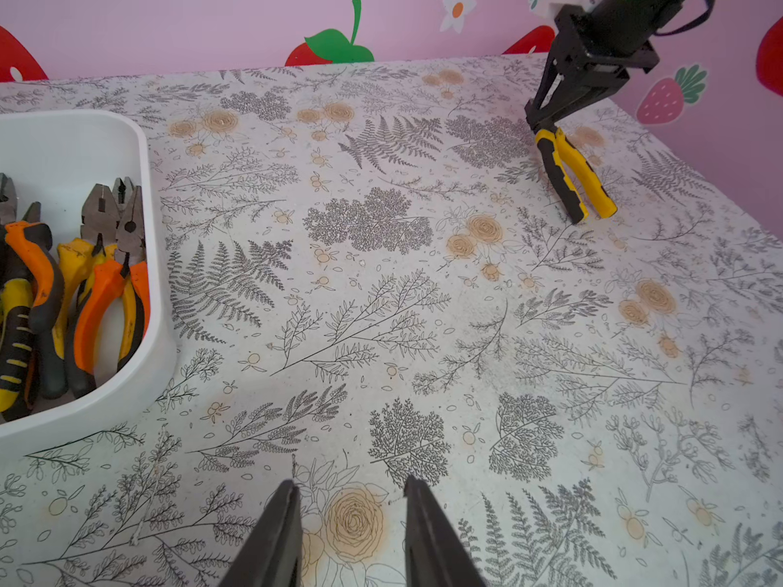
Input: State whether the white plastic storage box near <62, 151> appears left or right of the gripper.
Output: Left, as far as I can tell.
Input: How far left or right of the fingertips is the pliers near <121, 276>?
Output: It comes to 171mm left.
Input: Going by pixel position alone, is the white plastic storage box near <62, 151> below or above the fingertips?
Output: In the picture, the white plastic storage box near <62, 151> is above the fingertips.
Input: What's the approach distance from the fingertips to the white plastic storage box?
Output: Close to 242mm.
